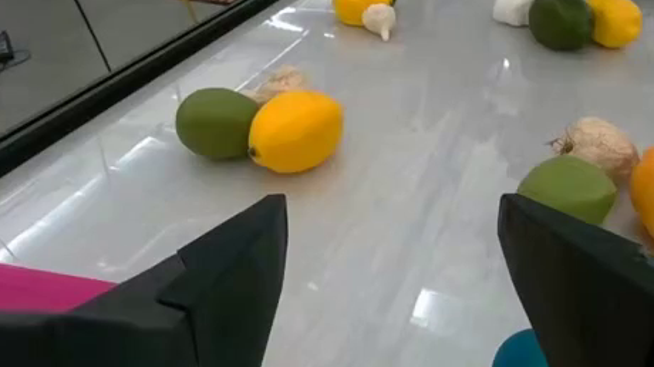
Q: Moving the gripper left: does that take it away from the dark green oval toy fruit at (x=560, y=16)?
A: Yes
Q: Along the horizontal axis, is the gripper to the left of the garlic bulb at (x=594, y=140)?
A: Yes
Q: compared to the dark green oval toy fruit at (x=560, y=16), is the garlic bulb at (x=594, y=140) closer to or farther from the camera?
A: Closer
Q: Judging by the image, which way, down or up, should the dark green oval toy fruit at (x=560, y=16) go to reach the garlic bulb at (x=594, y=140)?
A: Down
